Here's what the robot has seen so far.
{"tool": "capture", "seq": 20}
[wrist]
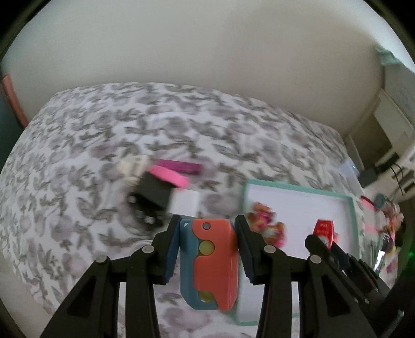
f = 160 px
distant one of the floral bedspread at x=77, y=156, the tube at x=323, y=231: the floral bedspread
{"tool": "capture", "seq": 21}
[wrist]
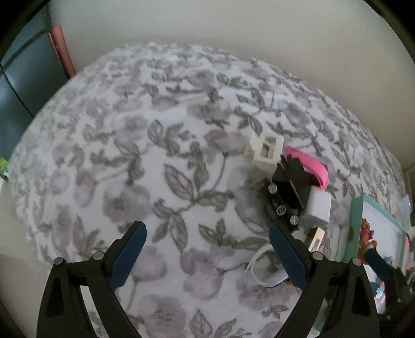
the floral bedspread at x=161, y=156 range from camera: 21.5 cm
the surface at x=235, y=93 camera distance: 27.6 cm
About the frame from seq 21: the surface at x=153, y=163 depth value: 21.1 cm
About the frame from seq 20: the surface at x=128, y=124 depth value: 33.5 cm
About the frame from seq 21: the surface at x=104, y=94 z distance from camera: 28.1 cm
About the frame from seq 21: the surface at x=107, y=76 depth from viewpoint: 31.9 cm
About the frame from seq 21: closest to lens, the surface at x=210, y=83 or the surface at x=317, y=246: the surface at x=317, y=246
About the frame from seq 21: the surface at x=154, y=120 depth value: 24.2 cm
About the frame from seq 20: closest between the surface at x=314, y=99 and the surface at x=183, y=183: the surface at x=183, y=183
